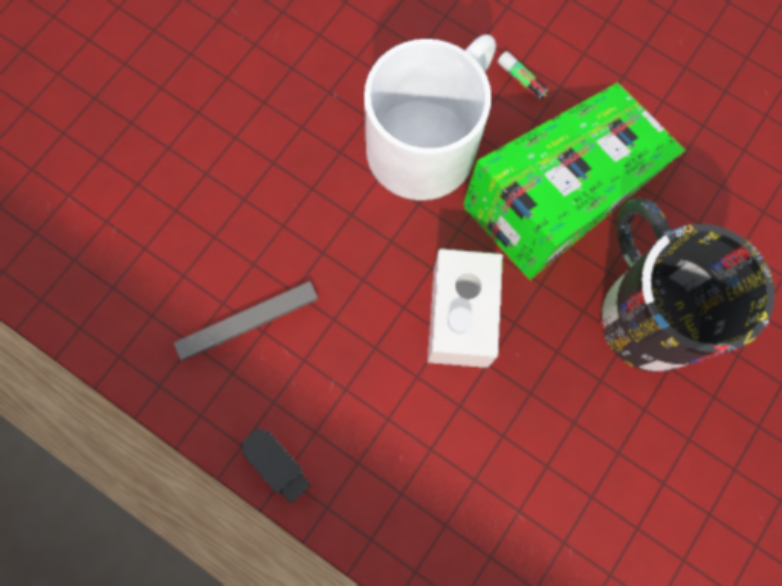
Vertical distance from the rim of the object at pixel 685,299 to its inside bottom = 8.8 cm
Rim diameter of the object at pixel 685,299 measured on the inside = 6.9 cm
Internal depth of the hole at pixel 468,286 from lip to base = 2.3 cm
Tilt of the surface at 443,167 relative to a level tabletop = 90°
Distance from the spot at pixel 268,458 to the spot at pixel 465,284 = 17.6 cm
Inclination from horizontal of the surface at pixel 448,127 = 0°
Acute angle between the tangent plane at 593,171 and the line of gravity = 63°
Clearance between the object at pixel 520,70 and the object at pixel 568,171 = 2.6 cm
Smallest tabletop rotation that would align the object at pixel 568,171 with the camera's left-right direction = 40°
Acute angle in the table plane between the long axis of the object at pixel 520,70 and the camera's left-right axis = 47°
